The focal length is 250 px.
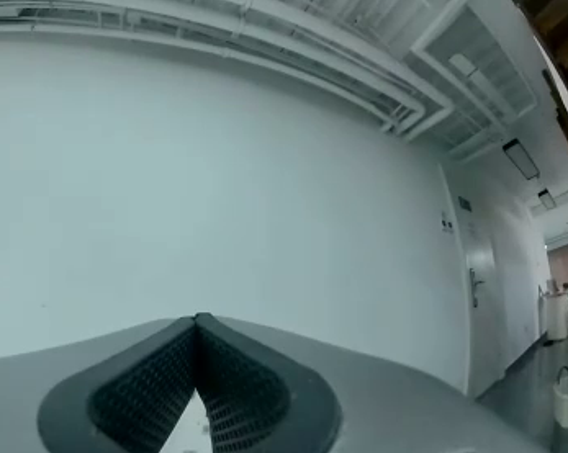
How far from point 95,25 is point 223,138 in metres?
1.048

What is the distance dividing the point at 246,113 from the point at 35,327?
144.4cm

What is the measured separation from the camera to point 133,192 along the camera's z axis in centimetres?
87.5

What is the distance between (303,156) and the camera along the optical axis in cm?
143.9

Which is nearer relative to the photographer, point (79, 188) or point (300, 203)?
point (79, 188)

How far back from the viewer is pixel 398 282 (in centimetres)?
155.2

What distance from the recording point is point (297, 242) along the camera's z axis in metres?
1.232

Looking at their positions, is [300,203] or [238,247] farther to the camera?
[300,203]

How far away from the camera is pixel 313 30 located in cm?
115.4

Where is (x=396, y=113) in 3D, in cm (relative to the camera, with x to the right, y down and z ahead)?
(94.8, -85.6, 191.8)

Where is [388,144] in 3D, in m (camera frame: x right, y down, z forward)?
(0.866, -0.623, 1.988)

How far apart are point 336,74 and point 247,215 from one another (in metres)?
1.293

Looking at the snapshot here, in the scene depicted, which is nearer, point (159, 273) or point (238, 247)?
point (159, 273)

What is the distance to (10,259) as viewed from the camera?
54.4 cm

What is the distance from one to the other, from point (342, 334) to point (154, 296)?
899 mm

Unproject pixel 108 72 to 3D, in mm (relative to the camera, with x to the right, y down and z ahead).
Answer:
(-887, -838, 933)

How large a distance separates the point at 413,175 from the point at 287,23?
4.865 ft

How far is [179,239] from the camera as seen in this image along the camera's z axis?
3.068 ft

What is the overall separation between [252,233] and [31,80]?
1.416m

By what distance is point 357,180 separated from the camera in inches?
63.84

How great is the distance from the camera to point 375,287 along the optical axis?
4.701 feet
